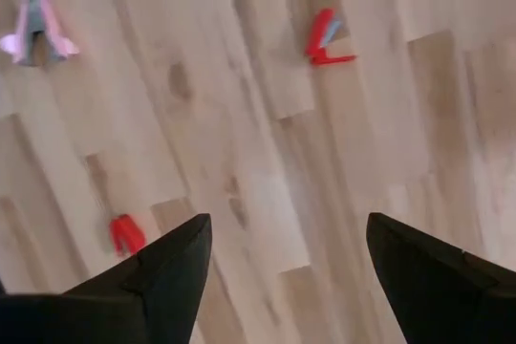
Move the jaws to point at the pink staple remover: how far each way? Roughly is fine.
Answer: left by 206 mm, up by 84 mm
Does the TCP fall short of the pink staple remover after 100 mm along its heading?
Answer: yes
